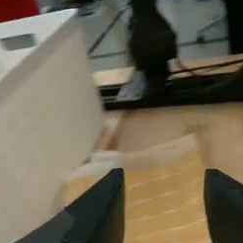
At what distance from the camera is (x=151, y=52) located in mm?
554

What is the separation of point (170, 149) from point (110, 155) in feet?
0.302

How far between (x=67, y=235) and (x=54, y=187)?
411mm

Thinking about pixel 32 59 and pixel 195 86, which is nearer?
pixel 32 59

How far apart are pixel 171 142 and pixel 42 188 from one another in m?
0.198

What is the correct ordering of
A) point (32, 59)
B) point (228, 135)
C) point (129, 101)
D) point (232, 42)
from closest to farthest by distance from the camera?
1. point (32, 59)
2. point (228, 135)
3. point (129, 101)
4. point (232, 42)

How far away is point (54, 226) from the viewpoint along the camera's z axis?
6.6 cm

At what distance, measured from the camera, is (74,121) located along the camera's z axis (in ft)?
1.650

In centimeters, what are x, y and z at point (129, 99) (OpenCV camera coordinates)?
(1.7, -4.4, 63.5)

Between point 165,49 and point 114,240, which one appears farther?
point 165,49

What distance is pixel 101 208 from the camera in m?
0.074

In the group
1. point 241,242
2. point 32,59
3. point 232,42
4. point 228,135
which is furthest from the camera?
point 232,42

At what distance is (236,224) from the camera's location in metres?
0.075

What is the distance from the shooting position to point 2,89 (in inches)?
14.01

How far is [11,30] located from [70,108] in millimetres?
211

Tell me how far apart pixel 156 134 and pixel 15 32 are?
12.28 inches

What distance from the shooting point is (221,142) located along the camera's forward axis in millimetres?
493

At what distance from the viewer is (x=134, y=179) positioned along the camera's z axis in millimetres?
455

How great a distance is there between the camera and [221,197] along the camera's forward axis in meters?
0.085

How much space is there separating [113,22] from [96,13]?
56.6cm

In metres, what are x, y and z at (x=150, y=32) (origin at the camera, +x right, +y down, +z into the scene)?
(0.049, -0.147, 0.534)

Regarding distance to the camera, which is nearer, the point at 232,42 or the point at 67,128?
the point at 67,128

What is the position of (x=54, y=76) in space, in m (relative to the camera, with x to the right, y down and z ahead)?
(-0.092, -0.062, 0.449)
